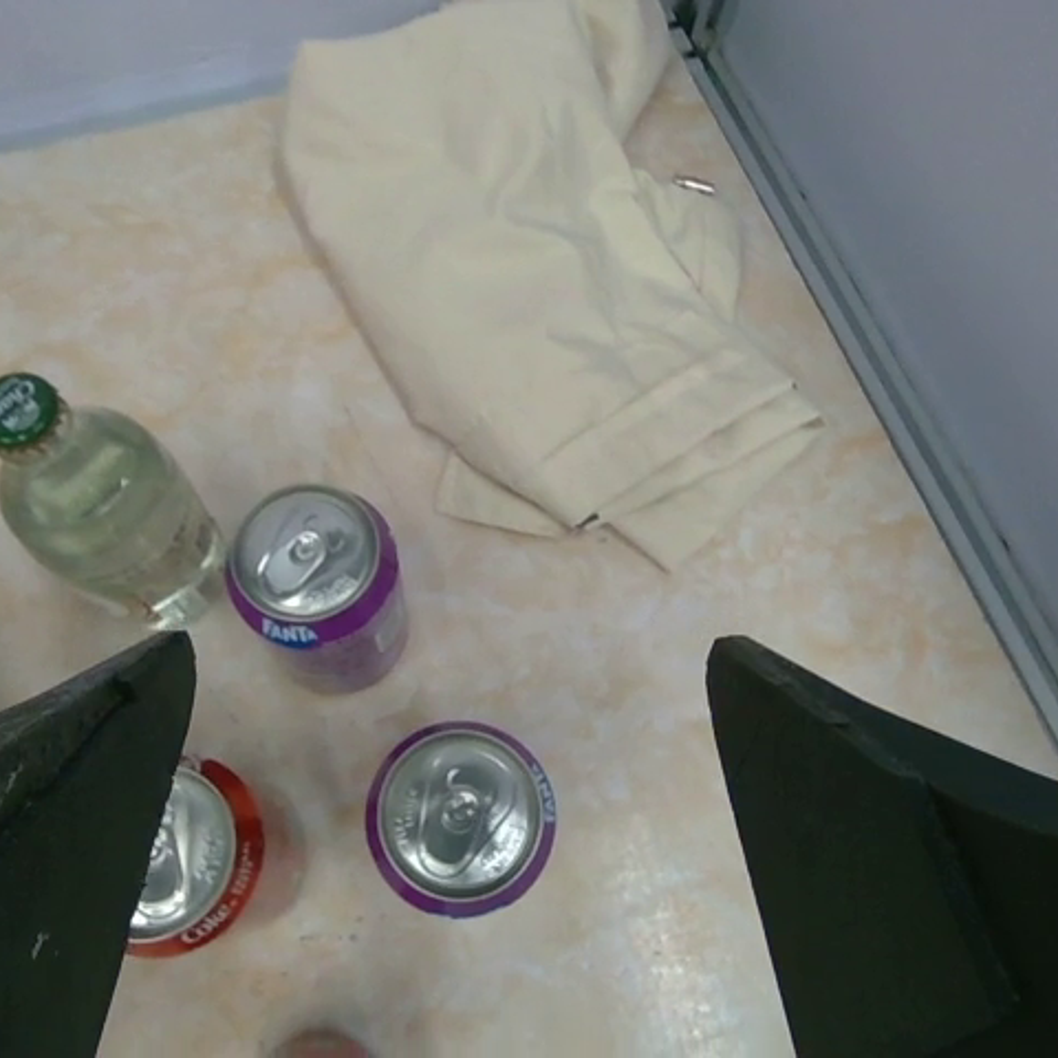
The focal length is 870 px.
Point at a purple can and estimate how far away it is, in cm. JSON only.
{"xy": [314, 563], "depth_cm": 31.2}
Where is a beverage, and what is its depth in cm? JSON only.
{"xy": [100, 501], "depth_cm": 30.8}
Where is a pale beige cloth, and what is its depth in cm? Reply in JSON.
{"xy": [541, 292], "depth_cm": 44.1}
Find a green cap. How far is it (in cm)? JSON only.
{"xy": [20, 406], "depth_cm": 27.2}
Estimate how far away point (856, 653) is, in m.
0.423
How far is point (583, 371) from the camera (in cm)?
43.1
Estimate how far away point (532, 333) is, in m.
0.435
